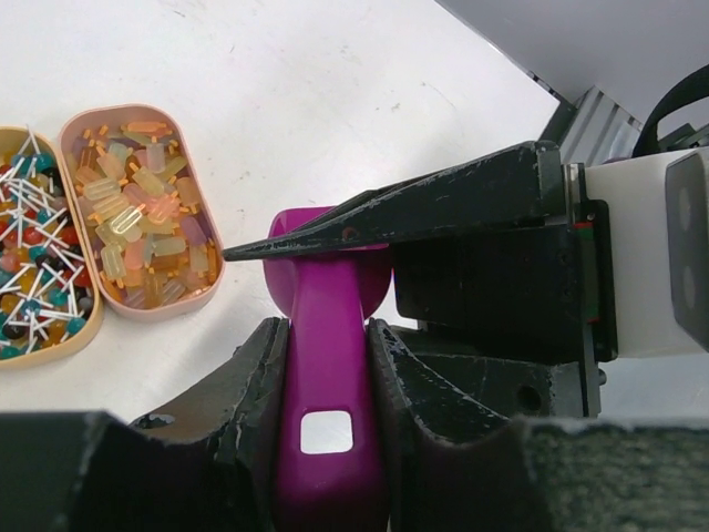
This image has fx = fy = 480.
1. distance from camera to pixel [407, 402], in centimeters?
8.3 cm
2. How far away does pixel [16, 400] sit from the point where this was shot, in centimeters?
35.0 cm
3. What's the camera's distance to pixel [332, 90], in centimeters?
55.8 cm
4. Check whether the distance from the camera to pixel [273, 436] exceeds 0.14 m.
No
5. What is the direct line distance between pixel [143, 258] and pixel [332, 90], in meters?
0.297 m
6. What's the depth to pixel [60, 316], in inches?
14.0 in
